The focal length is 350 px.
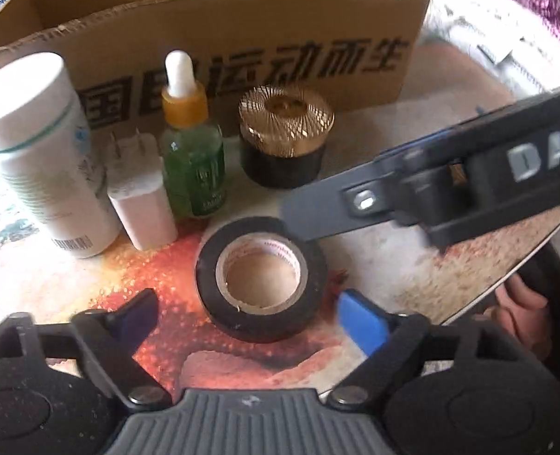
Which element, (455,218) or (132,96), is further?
(132,96)

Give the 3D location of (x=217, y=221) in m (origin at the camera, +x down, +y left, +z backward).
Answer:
(-0.003, 0.038, -0.209)

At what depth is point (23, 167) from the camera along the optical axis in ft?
0.387

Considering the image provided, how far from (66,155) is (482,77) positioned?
0.461m

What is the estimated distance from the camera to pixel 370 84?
0.260m

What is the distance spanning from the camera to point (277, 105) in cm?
20.4

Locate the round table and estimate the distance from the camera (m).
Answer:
[408,268], 0.201 m

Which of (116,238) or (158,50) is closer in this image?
(158,50)

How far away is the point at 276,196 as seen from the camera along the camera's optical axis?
0.223m

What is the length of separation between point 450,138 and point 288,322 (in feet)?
0.372

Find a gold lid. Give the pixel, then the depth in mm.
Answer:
(286, 133), 192 mm

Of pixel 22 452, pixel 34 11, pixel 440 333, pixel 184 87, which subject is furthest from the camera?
pixel 34 11

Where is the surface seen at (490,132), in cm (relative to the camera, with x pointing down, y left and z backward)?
(-2.4, -5.6, -7.6)

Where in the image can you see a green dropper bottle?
(191, 156)

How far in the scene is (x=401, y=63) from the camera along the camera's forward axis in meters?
0.251

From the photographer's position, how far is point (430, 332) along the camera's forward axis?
0.289 feet

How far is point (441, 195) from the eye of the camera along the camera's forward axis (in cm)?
9.0

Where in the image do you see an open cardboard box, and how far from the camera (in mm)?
(246,35), 182 mm

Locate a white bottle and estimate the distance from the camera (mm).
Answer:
(38, 147), 117 mm

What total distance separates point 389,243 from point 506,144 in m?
0.138

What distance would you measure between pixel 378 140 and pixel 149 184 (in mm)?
183

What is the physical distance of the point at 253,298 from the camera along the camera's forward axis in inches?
6.88

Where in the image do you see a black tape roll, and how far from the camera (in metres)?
(261, 277), 0.183 metres
